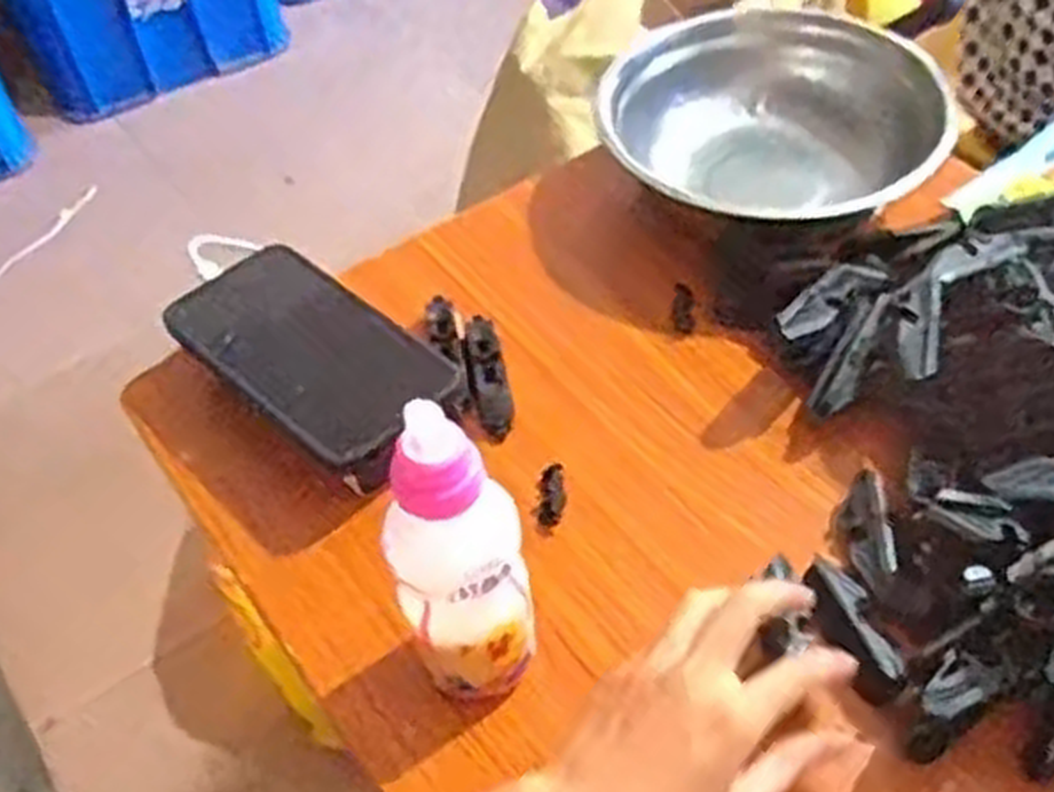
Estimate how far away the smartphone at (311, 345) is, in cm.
56.0
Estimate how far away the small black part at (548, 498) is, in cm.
54.5
